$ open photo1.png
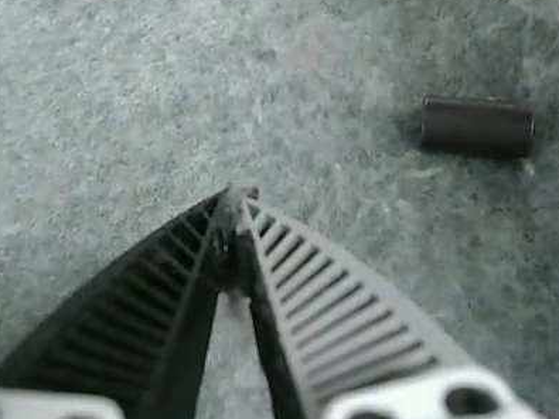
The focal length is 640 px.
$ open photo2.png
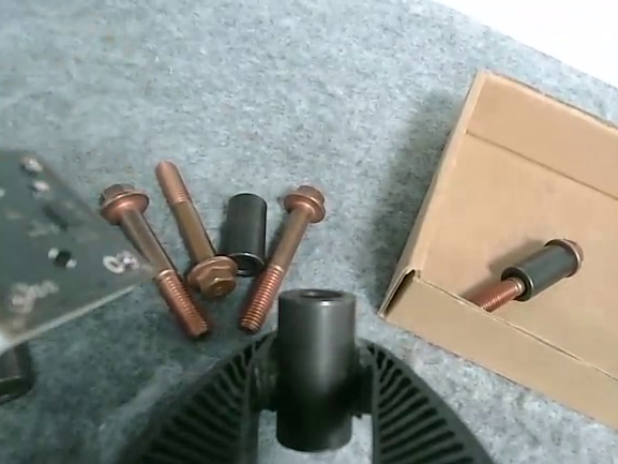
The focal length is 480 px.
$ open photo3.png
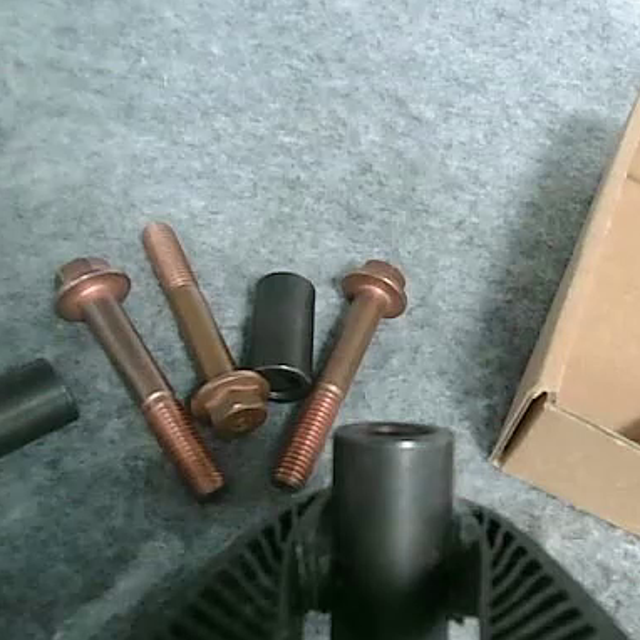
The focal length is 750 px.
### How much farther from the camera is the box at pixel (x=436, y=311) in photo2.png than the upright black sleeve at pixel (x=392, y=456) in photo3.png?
2.9 inches

